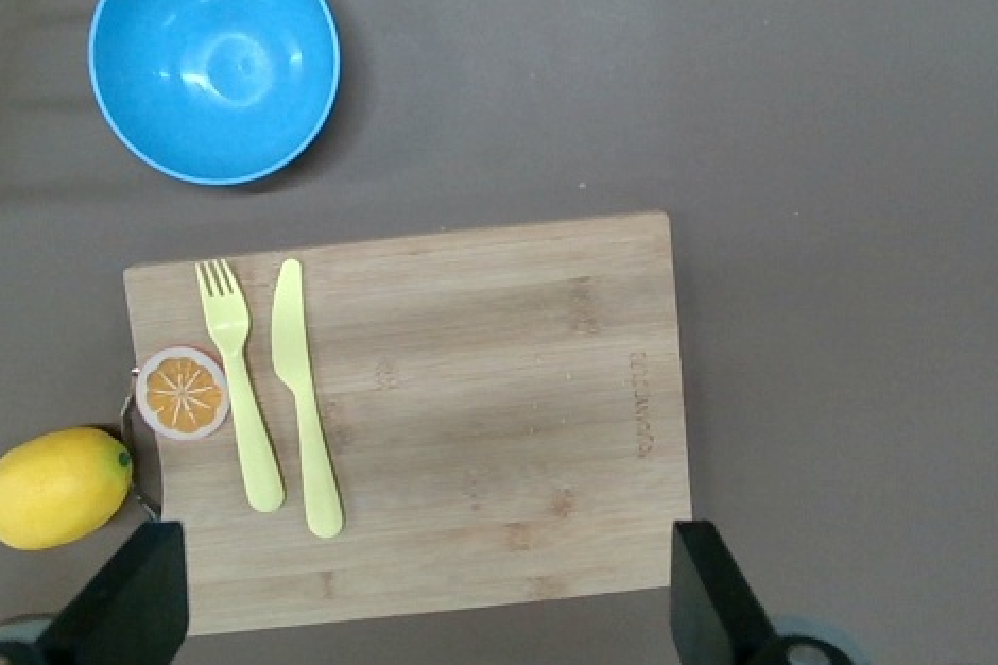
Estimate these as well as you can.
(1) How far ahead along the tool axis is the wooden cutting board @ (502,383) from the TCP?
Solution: Approx. 33.3 cm.
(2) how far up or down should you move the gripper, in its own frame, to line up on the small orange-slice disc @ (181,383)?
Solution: For the arm to point straight at the small orange-slice disc @ (181,383), its up/down shift in the gripper's frame is 6.0 cm down.
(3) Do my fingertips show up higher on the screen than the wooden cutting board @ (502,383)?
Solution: No.
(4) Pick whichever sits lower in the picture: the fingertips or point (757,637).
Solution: In the picture, point (757,637) appears lower than the fingertips.
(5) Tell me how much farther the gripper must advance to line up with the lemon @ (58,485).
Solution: Roughly 28.8 cm.
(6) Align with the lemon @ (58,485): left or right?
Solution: Going by the photo, left.
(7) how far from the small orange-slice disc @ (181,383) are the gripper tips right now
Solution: The small orange-slice disc @ (181,383) is 37.3 cm away.
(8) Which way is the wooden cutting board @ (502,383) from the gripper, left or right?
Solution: Right for the wooden cutting board @ (502,383).
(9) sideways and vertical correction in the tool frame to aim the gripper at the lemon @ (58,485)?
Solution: The alignment correction needed for the lemon @ (58,485) in the gripper frame is 23.0 cm left and 10.9 cm down.
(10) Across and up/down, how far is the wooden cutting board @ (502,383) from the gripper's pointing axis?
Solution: To center the wooden cutting board @ (502,383) on the tool axis, the gripper moves 2.2 cm right and 6.1 cm down.
